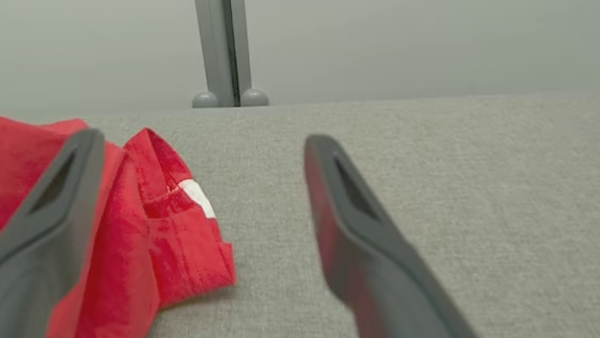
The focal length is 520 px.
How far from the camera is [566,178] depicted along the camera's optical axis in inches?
12.69

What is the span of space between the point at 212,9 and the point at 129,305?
0.523m

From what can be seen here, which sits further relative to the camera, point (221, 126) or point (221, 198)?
point (221, 126)

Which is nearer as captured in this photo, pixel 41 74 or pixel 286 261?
pixel 286 261

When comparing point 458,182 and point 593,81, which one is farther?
point 593,81

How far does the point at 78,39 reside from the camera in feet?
2.173

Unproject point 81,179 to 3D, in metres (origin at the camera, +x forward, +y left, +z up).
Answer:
(0.085, 0.038, -0.002)

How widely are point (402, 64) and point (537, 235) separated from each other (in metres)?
0.448

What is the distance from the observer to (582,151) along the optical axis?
349mm

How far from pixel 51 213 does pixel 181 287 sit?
6.31 inches

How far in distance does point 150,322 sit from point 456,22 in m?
0.571

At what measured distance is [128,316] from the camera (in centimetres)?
20.3

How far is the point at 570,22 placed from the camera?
0.662m

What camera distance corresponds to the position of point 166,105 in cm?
72.2

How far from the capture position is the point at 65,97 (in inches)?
28.07

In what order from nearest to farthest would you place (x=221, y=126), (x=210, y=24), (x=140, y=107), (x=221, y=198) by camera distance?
(x=221, y=198), (x=221, y=126), (x=210, y=24), (x=140, y=107)

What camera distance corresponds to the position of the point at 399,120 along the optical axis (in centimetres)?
39.4

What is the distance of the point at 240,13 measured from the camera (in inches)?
25.64

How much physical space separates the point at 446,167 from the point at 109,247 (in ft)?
0.695

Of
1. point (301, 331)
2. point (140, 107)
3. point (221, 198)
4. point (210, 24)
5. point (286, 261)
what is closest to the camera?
point (301, 331)

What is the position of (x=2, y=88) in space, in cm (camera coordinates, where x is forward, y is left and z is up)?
(70.3, 44.8, 12.0)

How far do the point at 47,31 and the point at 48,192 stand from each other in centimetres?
67.9

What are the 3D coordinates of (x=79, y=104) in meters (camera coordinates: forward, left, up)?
(0.719, 0.328, 0.096)
